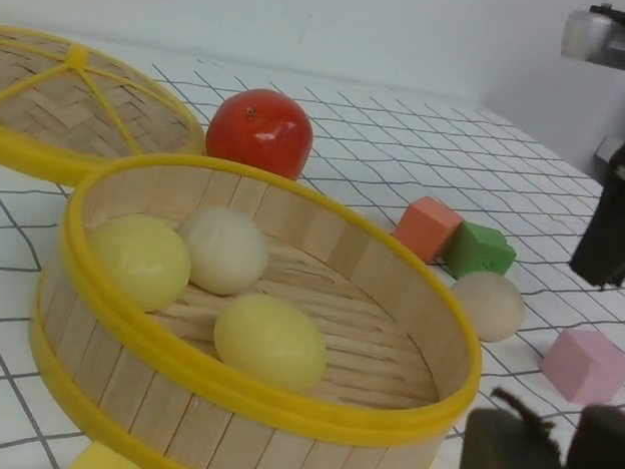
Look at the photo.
1. What's the depth of the spot at (206, 452) in this frame?
roughly 37.1 cm
2. Estimate the distance between the camera and the spot at (476, 217).
roughly 83.9 cm
3. The spot at (448, 15) or the spot at (18, 445): which one is farther away from the camera?
the spot at (448, 15)
4. I want to know how far the spot at (147, 19) is from the camera.
roughly 83.5 cm
5. How far away from the viewer does the spot at (229, 443) sit?
roughly 36.6 cm
6. I need the actual distance from the spot at (206, 452) to the spot at (476, 217), not the on-screen one.
roughly 51.6 cm
7. 210 cm — is the spot at (481, 36) closer than that to the camera?
yes
